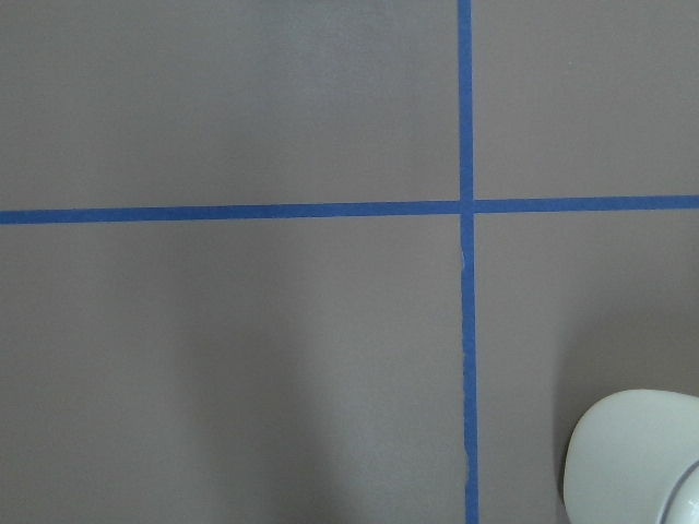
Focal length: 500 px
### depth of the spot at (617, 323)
38 cm

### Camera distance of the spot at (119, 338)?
37 cm

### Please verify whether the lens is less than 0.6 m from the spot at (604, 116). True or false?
true

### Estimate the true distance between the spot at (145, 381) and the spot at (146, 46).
25 cm

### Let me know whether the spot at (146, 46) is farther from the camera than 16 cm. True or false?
true

